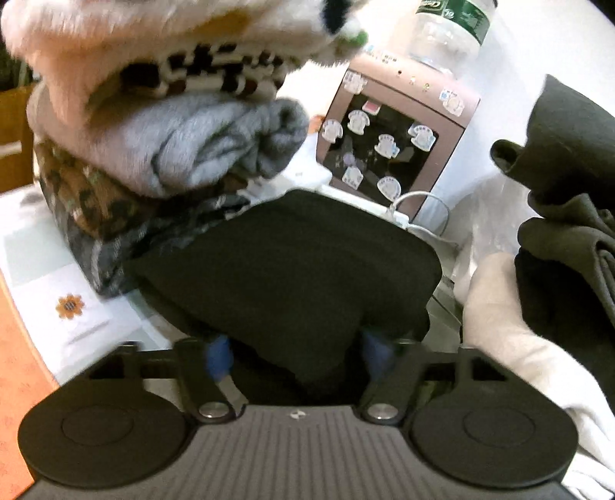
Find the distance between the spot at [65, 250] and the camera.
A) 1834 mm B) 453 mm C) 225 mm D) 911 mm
C)
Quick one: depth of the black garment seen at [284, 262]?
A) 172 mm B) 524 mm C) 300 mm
A)
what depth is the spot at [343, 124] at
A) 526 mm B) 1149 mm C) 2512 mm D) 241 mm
A)
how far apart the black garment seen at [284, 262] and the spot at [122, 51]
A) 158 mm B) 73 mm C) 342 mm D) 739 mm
A)
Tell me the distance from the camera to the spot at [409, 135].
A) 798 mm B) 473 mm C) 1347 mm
B)
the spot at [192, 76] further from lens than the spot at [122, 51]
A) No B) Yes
B)
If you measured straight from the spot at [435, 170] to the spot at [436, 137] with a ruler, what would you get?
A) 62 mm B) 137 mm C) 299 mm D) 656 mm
A)
